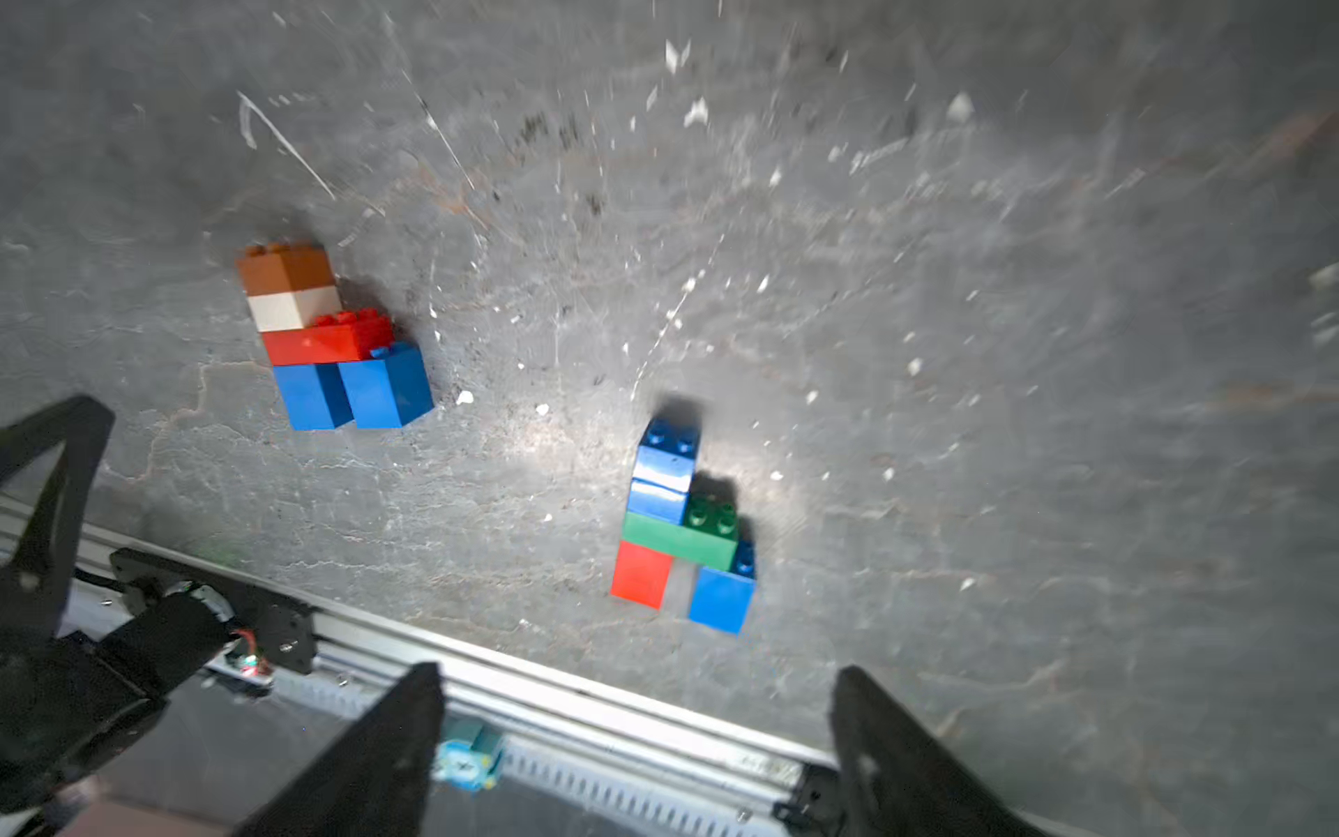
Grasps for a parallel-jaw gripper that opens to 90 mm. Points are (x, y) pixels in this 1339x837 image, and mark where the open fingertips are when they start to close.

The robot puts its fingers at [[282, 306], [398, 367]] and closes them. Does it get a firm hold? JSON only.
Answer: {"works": false, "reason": "finger_hits_object"}

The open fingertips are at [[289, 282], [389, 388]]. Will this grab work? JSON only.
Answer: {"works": false, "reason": "too_narrow"}

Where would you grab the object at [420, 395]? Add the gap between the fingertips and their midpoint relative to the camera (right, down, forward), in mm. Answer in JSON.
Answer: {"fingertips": [[348, 430], [374, 301]], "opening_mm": 89, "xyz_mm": [-180, -29, 296]}

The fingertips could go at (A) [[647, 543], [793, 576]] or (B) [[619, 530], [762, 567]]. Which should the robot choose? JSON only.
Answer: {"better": "B", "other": "finger_hits_object"}

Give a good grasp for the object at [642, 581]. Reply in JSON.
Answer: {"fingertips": [[624, 497], [770, 539]]}

